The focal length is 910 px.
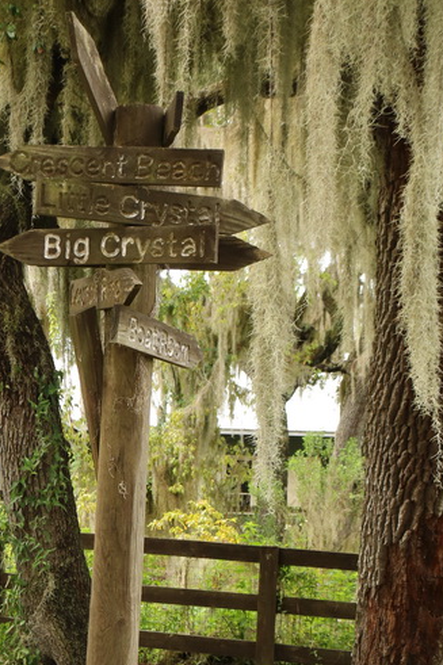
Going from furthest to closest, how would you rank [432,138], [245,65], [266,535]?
[266,535]
[245,65]
[432,138]

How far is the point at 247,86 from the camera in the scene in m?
4.79

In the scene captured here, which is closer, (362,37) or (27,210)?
(362,37)

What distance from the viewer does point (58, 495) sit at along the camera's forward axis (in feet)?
17.9

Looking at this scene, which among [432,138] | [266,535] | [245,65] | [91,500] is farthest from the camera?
[91,500]

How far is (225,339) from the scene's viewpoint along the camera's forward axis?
10.5m

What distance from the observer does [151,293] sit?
276cm

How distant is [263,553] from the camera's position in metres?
6.98

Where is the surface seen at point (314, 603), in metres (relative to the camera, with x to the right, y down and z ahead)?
(0.72, 2.08, 6.80)

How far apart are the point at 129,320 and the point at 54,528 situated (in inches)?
126

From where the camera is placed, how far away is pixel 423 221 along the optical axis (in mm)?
3966

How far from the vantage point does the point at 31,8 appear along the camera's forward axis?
5.12m

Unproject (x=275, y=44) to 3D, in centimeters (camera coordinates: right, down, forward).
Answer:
(25, -134, 451)

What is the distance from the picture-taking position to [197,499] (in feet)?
32.3

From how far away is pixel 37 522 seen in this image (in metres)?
5.38

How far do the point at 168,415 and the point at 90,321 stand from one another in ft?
25.8

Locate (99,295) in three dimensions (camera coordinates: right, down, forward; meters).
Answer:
(-0.35, -0.10, 2.65)

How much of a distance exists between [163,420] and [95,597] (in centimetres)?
806

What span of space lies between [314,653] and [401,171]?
391 centimetres

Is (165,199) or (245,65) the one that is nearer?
(165,199)

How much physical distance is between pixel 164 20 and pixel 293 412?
15276mm

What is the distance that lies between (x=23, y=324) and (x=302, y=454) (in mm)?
6170

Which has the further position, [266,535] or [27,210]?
[266,535]
